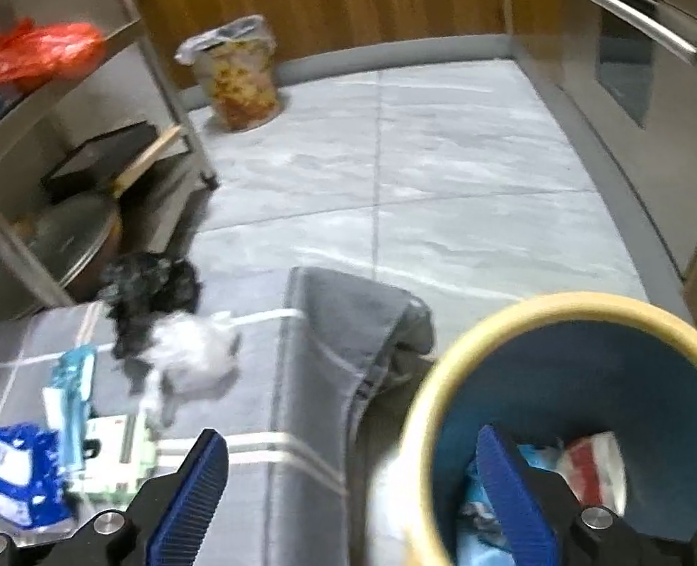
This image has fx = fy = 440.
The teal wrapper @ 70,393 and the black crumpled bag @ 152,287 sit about 12.7 centimetres from each other.
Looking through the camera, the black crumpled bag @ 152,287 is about 34.8 centimetres away.
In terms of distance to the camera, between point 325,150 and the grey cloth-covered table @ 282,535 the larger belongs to point 325,150.
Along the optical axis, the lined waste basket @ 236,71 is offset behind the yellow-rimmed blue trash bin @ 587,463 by 70.4 centimetres.
